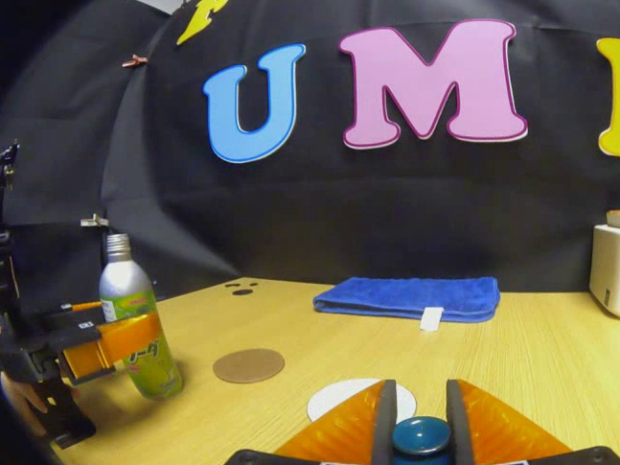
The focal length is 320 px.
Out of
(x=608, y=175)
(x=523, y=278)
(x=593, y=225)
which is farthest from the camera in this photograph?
(x=523, y=278)

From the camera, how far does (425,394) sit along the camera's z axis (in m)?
0.251

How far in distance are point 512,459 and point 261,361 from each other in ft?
1.210

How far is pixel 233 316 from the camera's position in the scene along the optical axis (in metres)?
0.606

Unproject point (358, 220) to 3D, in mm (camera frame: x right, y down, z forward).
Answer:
(110, -30, 690)

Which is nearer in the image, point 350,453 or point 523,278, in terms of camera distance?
point 350,453

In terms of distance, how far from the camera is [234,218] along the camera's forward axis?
87.9 centimetres

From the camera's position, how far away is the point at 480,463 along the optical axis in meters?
0.054

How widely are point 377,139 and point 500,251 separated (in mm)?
378

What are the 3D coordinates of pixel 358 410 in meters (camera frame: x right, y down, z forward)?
(0.014, 0.081, 0.105)

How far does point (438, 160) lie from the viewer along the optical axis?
21.95 inches

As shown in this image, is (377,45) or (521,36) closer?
(521,36)

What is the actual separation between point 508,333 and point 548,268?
0.857ft

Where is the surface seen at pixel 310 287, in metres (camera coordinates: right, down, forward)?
(-0.001, 0.161, 0.802)

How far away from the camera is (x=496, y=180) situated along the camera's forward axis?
19.89 inches

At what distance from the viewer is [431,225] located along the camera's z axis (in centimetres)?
60.6

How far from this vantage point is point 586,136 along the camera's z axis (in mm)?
373

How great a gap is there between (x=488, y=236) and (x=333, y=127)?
431 mm

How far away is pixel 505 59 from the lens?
41.8 cm

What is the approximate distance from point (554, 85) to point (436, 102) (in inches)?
9.57

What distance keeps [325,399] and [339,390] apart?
0.014 meters

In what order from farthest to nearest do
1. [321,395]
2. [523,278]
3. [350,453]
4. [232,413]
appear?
[523,278] → [232,413] → [321,395] → [350,453]
